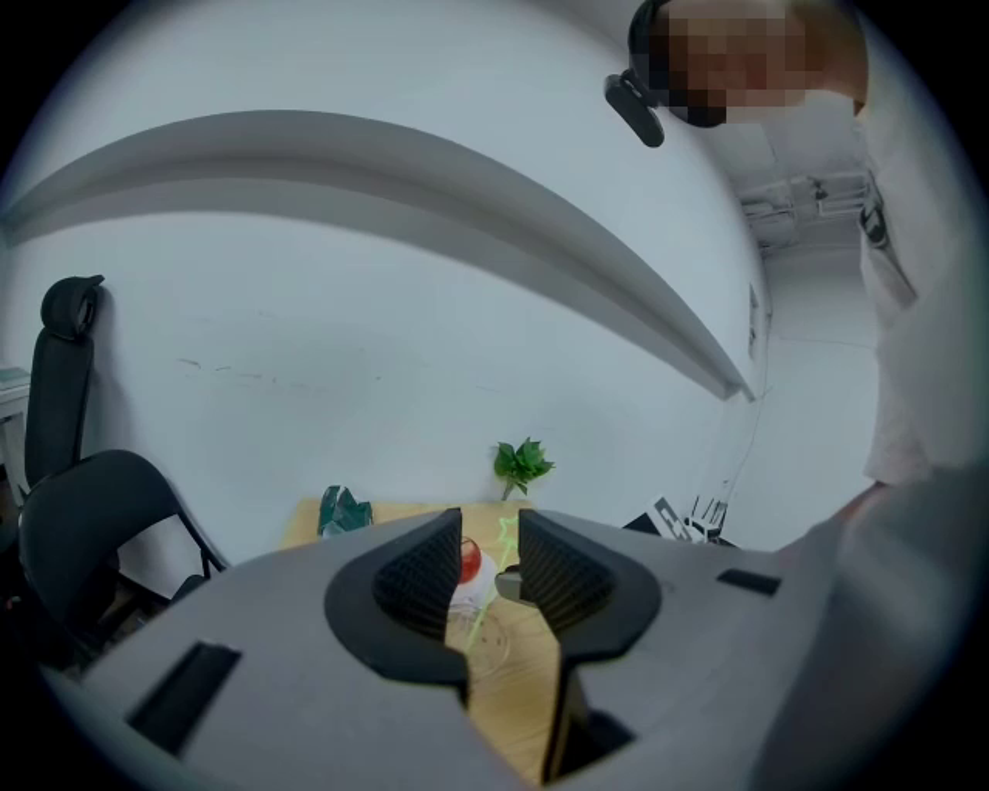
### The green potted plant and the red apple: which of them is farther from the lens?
The green potted plant.

